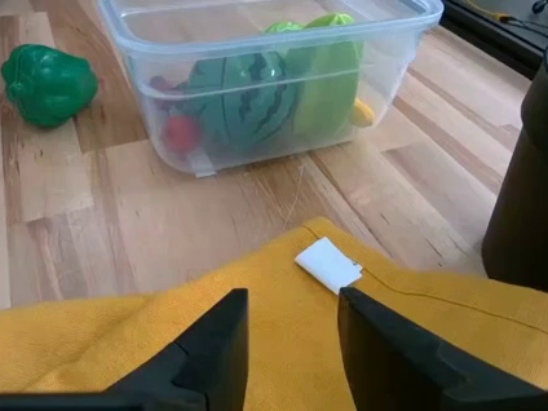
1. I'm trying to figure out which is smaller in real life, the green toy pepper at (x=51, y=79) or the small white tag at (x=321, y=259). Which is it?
the small white tag
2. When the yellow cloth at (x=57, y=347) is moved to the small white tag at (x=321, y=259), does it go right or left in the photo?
right
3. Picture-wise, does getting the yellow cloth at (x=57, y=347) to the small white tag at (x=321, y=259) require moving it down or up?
up
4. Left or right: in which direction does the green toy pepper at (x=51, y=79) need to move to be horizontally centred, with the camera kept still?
right
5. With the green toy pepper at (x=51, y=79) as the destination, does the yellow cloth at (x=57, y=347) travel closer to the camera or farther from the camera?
farther
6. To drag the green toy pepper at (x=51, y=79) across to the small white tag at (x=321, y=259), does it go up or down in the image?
down
